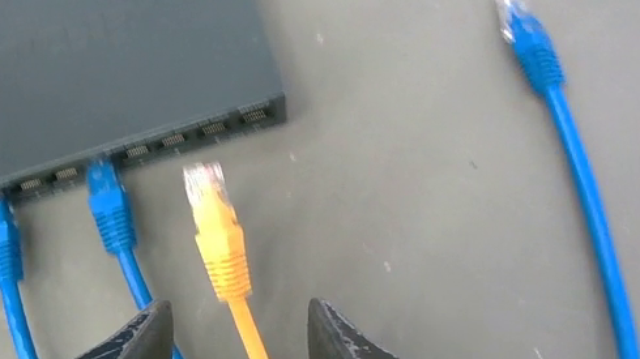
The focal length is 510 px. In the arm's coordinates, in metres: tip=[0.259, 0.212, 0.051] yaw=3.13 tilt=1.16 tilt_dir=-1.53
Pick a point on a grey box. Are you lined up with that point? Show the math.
Grey box: at (72, 47)
Spot straight below the gripper: (247, 320)
Offset right in the image ≈ -0.066 m
Offset up in the image ≈ 0.101 m
Image right, in the arm's axes = (cos(yaw), sin(yaw)) = (cos(3.13), sin(3.13)) = (-1.000, 0.012)
Image up, in the arm's axes = (-sin(yaw), cos(yaw)) = (-0.012, -1.000)
Move = offset right × image right + offset up × image up = -0.066 × (-1.000, 0.012) + 0.101 × (-0.012, -1.000) = (0.065, -0.102) m
Target = tip + move = (0.259, 0.212) + (0.065, -0.102) = (0.324, 0.110) m
Distance to move = √(0.065² + (-0.102)²) = 0.121 m
Lined up (within 0.02 m)? 0.121 ≥ 0.02, so no
